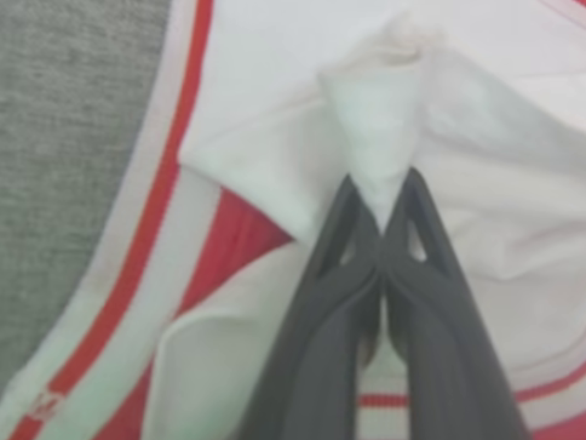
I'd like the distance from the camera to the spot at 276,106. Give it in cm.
About 12.0cm.
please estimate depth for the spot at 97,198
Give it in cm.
About 11.5cm.
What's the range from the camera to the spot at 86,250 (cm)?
About 11.5cm.
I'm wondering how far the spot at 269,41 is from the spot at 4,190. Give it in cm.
About 5.4cm.
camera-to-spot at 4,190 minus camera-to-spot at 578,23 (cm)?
About -2.8cm.
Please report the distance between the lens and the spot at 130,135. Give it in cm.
About 11.6cm.
